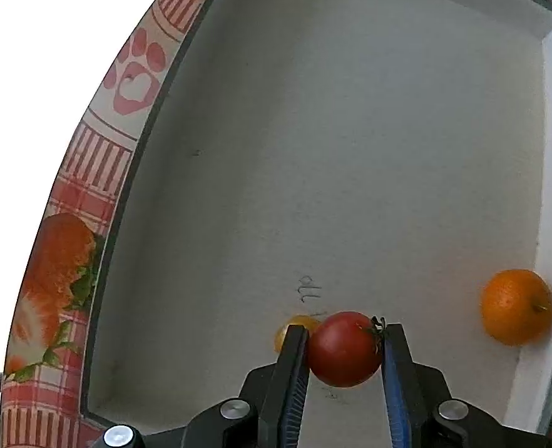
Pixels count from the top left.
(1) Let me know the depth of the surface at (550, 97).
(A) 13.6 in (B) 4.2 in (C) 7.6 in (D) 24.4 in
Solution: (C) 7.6 in
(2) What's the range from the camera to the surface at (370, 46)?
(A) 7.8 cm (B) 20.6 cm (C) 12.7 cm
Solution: (B) 20.6 cm
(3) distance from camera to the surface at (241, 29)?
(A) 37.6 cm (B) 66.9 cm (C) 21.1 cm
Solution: (C) 21.1 cm
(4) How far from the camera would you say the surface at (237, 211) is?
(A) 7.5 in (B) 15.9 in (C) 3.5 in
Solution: (A) 7.5 in
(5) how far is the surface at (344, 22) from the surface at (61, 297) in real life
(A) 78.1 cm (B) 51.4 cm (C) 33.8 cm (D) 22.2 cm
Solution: (D) 22.2 cm
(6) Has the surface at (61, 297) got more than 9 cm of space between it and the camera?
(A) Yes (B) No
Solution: (A) Yes
